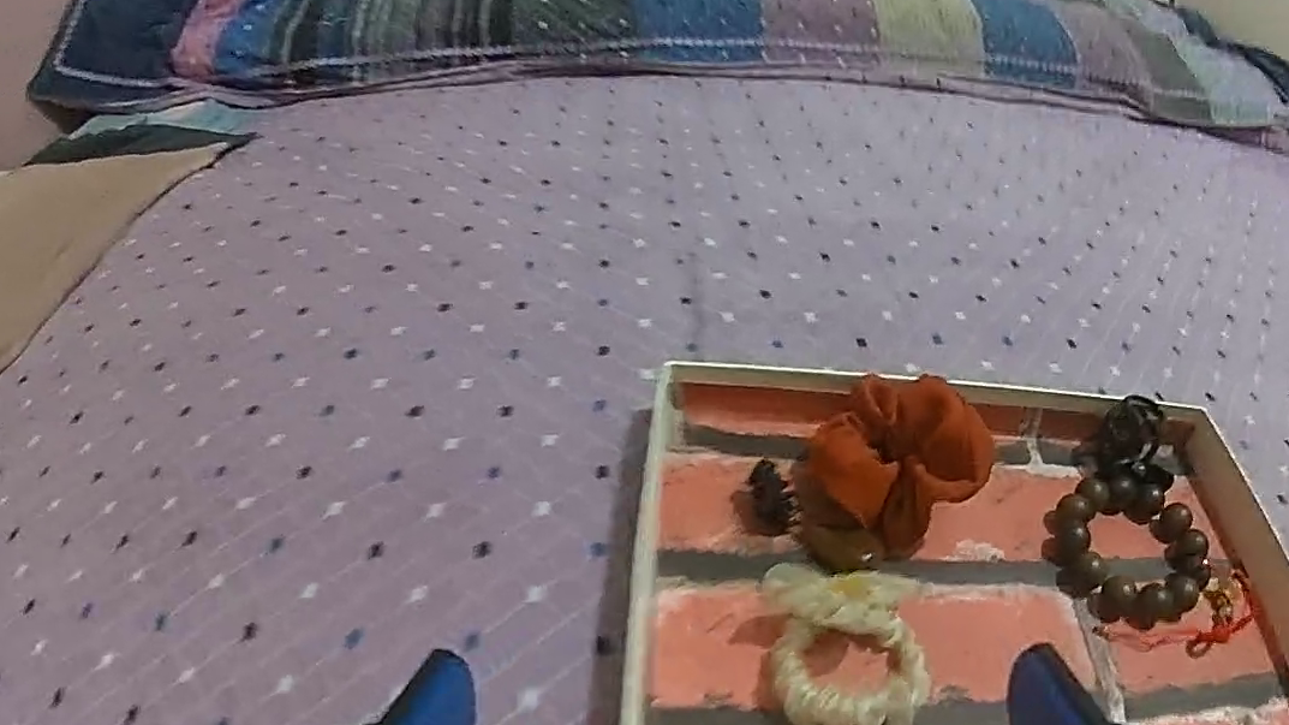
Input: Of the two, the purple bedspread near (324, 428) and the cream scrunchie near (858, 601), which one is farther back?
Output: The purple bedspread
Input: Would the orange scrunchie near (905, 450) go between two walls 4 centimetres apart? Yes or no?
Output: No
